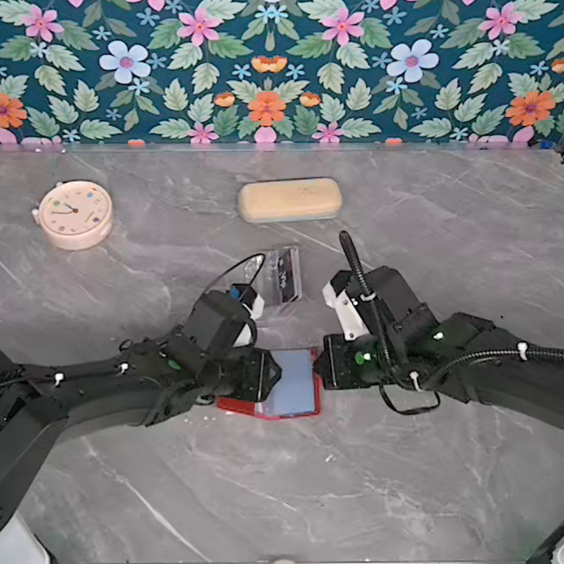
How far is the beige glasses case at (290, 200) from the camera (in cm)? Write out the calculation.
Real size ≈ 18.0 cm
Opposite edges: (238, 200), (343, 200)
Apparent size = 343 - 238 = 105 px
Focal length ≈ 640 px
Depth = focal length · real size / apparent size = 640 · 18.0 / 105 = 109.7 cm
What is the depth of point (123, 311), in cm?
101.8
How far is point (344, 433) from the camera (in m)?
0.895
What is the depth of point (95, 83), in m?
1.163
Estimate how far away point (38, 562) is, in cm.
63.6
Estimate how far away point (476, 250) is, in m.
1.087
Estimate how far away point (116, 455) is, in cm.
87.7
